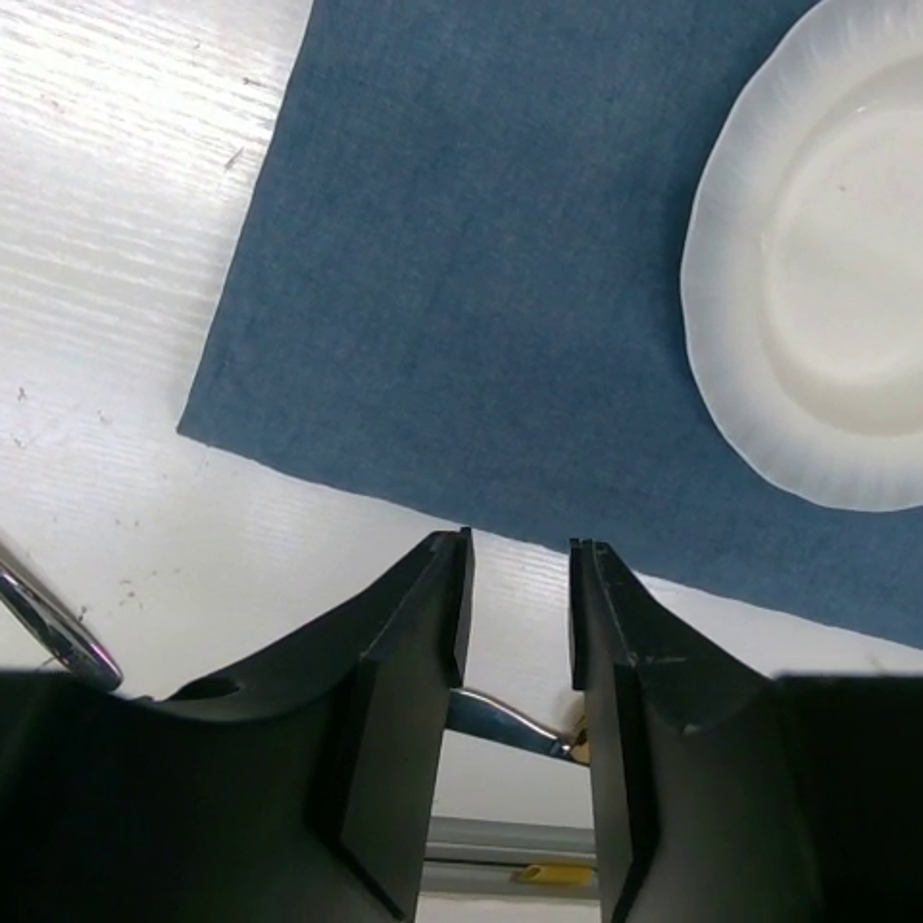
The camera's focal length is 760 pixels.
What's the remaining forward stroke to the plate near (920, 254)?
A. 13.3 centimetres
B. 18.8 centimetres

B

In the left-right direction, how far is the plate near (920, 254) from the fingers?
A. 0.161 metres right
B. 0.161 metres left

A

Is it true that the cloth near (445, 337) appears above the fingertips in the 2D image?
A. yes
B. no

A

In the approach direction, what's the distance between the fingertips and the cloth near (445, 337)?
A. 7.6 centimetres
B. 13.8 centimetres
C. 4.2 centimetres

B

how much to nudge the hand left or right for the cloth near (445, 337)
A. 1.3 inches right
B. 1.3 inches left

B

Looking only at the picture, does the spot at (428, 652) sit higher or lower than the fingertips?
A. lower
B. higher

A

